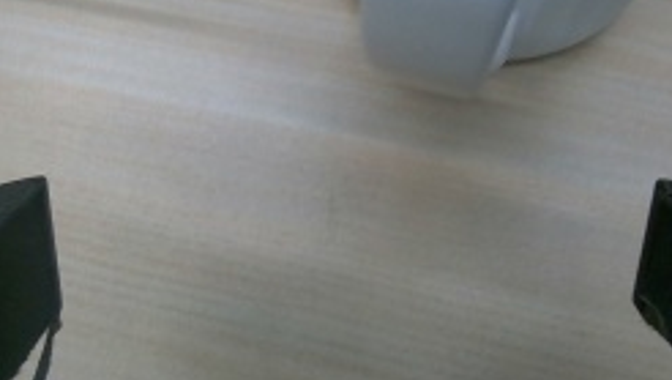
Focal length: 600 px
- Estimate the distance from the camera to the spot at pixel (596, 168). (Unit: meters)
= 0.150
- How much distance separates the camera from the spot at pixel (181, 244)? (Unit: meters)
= 0.141
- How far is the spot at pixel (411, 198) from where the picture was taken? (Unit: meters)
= 0.147
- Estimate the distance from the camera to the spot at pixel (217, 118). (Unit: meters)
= 0.155
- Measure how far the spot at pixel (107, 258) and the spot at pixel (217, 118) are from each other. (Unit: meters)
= 0.045
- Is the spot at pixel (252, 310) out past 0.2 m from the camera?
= Nope.
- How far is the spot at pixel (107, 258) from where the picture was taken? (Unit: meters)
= 0.140
